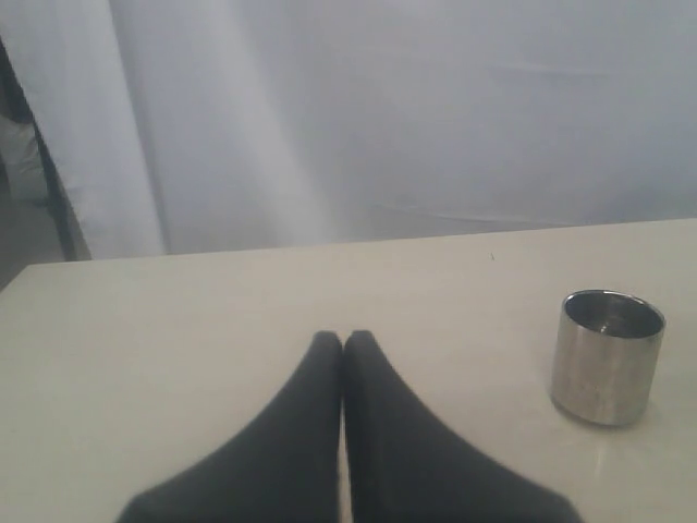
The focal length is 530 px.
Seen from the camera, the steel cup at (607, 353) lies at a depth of 399 millimetres.
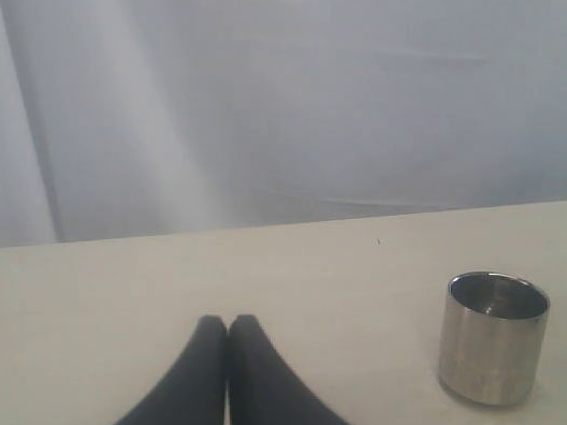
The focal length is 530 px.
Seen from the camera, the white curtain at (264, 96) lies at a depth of 828 millimetres.
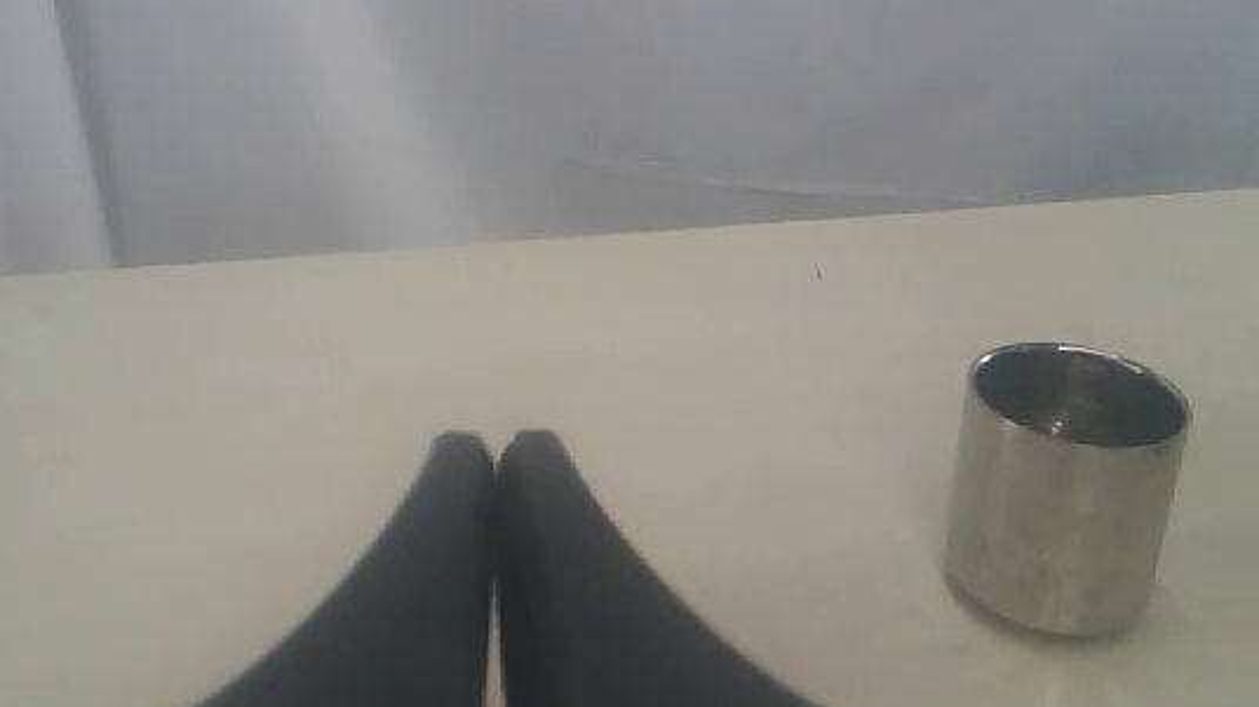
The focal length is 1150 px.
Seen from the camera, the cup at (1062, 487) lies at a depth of 400 millimetres.
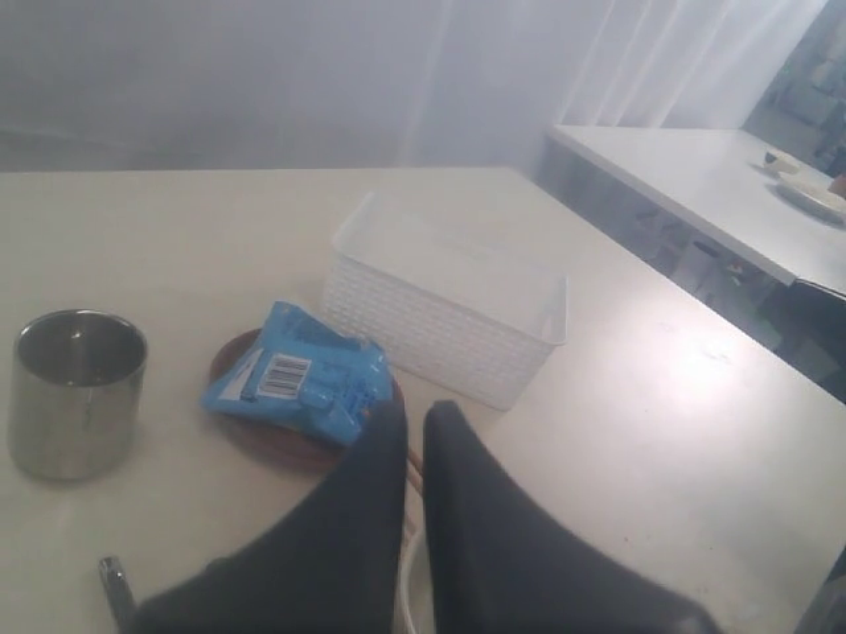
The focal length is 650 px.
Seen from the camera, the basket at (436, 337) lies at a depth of 555 millimetres.
